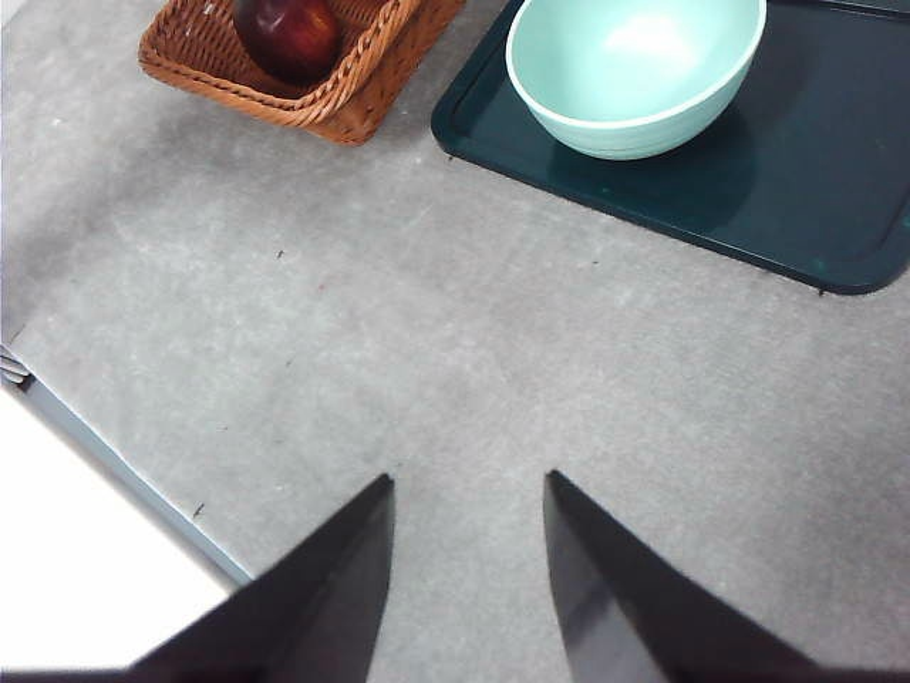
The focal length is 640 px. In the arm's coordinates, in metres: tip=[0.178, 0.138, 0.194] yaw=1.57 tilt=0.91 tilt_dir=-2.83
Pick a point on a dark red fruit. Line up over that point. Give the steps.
Dark red fruit: pixel (292, 32)
Where the gripper would land: (616, 594)
Error right in the image ~ -0.160 m
Error up in the image ~ 0.329 m
Image right, in the arm's axes = (cos(yaw), sin(yaw)) = (cos(1.57), sin(1.57)) = (0.001, 1.000)
Image up, in the arm's axes = (-sin(yaw), cos(yaw)) = (-1.000, 0.001)
Move = error right * image right + error up * image up = -0.160 * (0.001, 1.000) + 0.329 * (-1.000, 0.001) = (-0.329, -0.160) m
Goal = tip + move = (0.178, 0.138) + (-0.329, -0.160) = (-0.151, -0.022) m
Length of the move = sqrt((-0.329)**2 + (-0.160)**2) = 0.366 m
Lined up before moving (within 0.02 m)? 0.366 >= 0.02, so no
